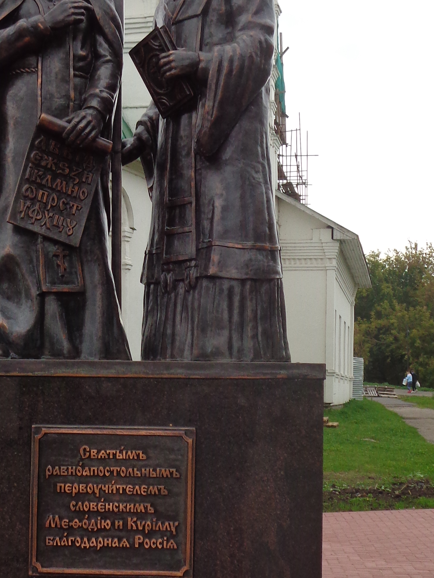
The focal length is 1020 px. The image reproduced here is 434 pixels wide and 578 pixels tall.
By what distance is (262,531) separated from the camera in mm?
3943

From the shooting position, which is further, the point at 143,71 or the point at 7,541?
the point at 143,71

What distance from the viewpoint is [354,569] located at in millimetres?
8261

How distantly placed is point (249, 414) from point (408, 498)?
9072 mm

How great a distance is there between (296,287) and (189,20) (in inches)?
891

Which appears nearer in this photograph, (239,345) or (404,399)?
(239,345)

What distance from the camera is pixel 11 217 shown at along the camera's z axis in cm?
443

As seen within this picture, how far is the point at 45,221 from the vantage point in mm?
4457

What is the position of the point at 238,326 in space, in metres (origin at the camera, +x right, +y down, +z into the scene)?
(0.09, 0.17, 4.48)

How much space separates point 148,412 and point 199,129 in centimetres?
133

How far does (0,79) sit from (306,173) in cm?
3086

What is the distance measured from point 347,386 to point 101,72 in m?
29.2

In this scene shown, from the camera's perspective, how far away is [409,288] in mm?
75877

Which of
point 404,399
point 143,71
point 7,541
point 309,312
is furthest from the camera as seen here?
point 404,399

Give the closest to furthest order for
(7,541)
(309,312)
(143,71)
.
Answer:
1. (7,541)
2. (143,71)
3. (309,312)

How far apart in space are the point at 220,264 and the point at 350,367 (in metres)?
31.5

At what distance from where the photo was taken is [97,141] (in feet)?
14.7

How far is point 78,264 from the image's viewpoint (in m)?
4.56

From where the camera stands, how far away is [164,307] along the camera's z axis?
4654 mm

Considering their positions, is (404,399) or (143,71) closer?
(143,71)

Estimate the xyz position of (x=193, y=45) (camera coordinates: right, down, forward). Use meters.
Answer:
(-0.11, -1.11, 4.73)

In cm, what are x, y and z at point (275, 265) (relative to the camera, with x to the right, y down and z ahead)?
(26, -10, 464)

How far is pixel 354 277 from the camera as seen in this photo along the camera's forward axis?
37752 millimetres
